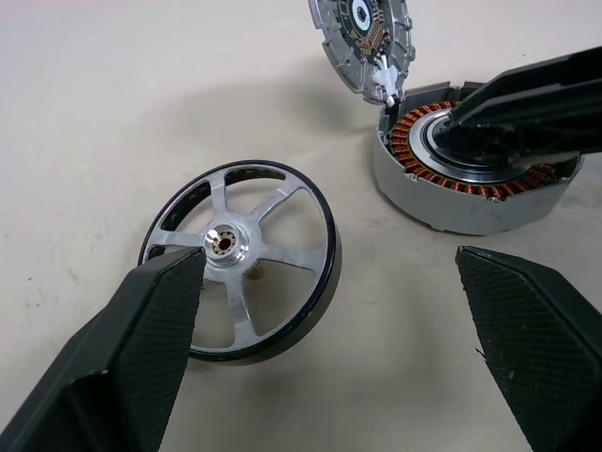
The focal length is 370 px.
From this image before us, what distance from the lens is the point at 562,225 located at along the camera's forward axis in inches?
6.42

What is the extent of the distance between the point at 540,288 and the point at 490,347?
0.078ft

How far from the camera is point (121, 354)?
0.058m

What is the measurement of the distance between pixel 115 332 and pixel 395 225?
0.132m

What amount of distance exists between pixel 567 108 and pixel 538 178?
3.7 centimetres

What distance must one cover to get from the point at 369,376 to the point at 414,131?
4.57 inches

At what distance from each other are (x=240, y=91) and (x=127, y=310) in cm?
21.0

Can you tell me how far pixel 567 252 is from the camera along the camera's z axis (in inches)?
6.05

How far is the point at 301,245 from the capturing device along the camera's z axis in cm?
16.6

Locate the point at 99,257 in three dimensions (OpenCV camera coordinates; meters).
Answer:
(-0.093, 0.014, 0.171)

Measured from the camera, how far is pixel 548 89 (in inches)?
5.24

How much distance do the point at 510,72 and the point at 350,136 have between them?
85 millimetres

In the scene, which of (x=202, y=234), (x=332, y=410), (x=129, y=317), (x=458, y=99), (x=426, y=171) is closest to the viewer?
(x=129, y=317)

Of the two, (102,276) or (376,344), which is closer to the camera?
(376,344)

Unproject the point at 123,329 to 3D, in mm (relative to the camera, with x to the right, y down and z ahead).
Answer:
(-29, 17, 61)

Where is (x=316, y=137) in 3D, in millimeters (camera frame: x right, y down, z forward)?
(9, -51, 213)

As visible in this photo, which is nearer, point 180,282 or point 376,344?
point 180,282

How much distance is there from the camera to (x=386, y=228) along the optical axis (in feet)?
0.554

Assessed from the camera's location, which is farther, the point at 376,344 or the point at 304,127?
the point at 304,127

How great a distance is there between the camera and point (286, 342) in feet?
0.397

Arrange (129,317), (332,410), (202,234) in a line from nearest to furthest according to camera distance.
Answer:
(129,317) < (332,410) < (202,234)

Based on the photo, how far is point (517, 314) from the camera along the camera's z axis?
0.076 metres

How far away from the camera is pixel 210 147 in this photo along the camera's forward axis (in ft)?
0.703
